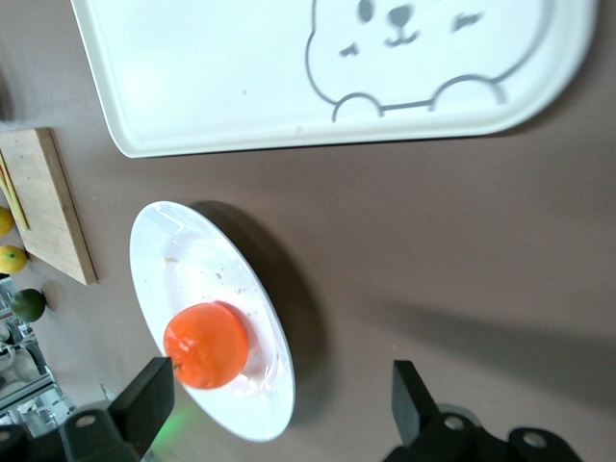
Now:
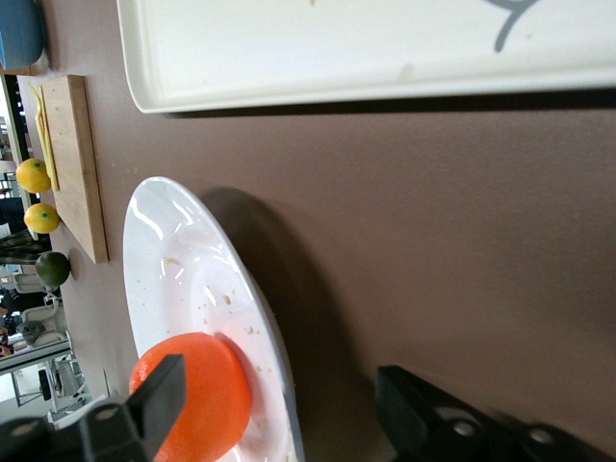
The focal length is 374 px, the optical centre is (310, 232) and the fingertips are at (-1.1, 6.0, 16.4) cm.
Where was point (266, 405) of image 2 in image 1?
[258, 339]
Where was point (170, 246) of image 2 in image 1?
[169, 249]
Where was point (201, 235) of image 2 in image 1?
[194, 235]
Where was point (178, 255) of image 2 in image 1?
[175, 254]
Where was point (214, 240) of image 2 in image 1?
[204, 236]
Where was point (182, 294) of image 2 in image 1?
[181, 282]
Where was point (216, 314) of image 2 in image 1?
[210, 288]
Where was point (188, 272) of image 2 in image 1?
[184, 265]
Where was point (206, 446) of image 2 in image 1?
[224, 367]
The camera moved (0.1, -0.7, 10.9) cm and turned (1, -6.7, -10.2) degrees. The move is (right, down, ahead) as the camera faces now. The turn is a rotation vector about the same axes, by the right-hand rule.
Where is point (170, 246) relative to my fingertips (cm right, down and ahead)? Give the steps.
Same point in image 1: (169, 249)
Lens distortion: small
Without the rotation = (169, 249) rotated by (-1, 6.7, 10.2) degrees = (215, 234)
Shift in x = 215 - 170 = 45 px
Pixels from centre = 215 - 310 = -95 px
Depth = (focal length × move right - pixels from centre × move ahead) / shift = (374 × 0.1 - (-95) × 10.9) / 45 = (37.4 - (-1035.5)) / 45 = 1072.9 / 45 = 23.8 cm
Right of the camera = (x - centre x) × depth / focal length = (170 - 310) × 23.8 / 374 = -8.9 cm
Down from the camera = (y - centre y) × depth / focal length = (246 - 232) × 23.8 / 374 = 0.9 cm
Offset = (right, down, depth) - fingertips = (-8.9, 0.9, 23.8) - (-1.1, 6.0, 16.4) = (-7.8, -5.1, 7.4) cm
Between the fingers? no
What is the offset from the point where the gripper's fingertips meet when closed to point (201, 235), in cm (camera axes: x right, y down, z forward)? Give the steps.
Same point in image 1: (194, 235)
Lens distortion: small
Without the rotation = (194, 235) rotated by (-1, 6.7, 10.2) degrees = (241, 225)
Shift in x = 241 - 201 = 40 px
Pixels from centre = 241 - 310 = -69 px
Depth = (focal length × move right - pixels from centre × move ahead) / shift = (374 × 0.1 - (-69) × 10.9) / 40 = (37.4 - (-752.1)) / 40 = 789.5 / 40 = 19.7 cm
Right of the camera = (x - centre x) × depth / focal length = (201 - 310) × 19.7 / 374 = -5.7 cm
Down from the camera = (y - centre y) × depth / focal length = (235 - 232) × 19.7 / 374 = 0.2 cm
Offset = (right, down, depth) - fingertips = (-5.7, 0.2, 19.7) - (-1.1, 6.0, 16.4) = (-4.6, -5.8, 3.3) cm
Between the fingers? no
